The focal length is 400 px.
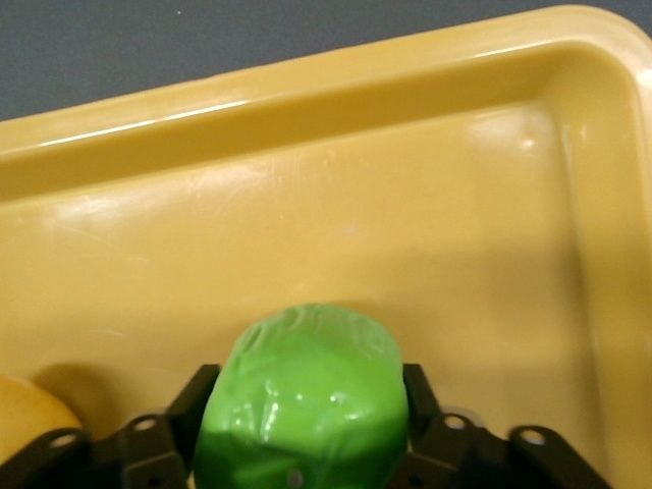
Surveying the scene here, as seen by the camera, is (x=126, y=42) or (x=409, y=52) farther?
(x=126, y=42)

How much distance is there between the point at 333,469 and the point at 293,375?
1.04 inches

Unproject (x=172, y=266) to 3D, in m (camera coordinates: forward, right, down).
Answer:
(0.180, -0.072, 0.009)

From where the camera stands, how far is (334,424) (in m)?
0.105

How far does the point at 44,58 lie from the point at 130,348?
14.2 centimetres

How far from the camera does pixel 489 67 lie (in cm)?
14.3

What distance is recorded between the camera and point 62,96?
18.3cm

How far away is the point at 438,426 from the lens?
4.34 inches

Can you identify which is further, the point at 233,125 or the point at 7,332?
the point at 7,332

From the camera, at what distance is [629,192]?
5.71 inches

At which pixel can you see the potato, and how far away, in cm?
(25, 409), 13.0 cm

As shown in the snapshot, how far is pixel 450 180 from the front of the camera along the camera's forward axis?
0.172 meters

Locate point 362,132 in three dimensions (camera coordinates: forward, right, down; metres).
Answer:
(0.173, 0.015, -0.050)

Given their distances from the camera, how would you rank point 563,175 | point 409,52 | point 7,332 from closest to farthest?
point 409,52
point 563,175
point 7,332

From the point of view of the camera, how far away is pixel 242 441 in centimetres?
10.5

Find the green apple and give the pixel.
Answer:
[303, 391]

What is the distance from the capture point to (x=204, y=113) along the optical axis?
0.147 meters

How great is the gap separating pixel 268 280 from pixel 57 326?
105 mm
